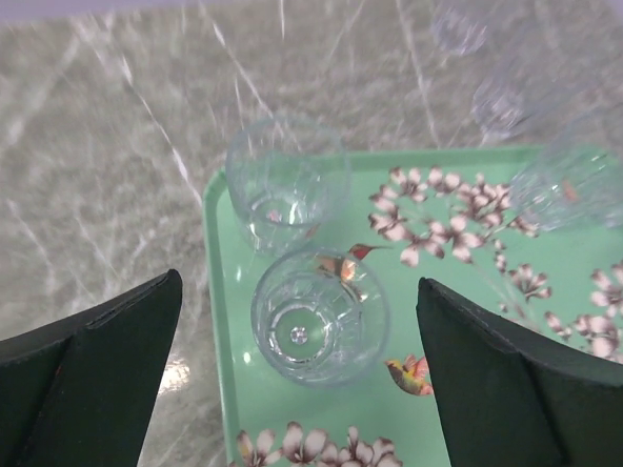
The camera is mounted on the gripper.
**please estimate depth for the tray at column 233, row 382
Give it in m. Leave out the unit.**
0.299

**I need to know if the spot at pixel column 551, row 15 is closer than 0.3 meters to the camera. Write 1 for yes and 0 for no.**
0

**So how far is the tray at column 233, row 382 from the spot at pixel column 402, row 62 (m)? Leave out the unit.**
0.374

**What's the range from the camera to the spot at pixel column 171, row 430 (m)? Leave out the unit.**
0.284

**The spot at pixel column 402, row 62 is how far from the camera (m)? Leave out the unit.**
0.458

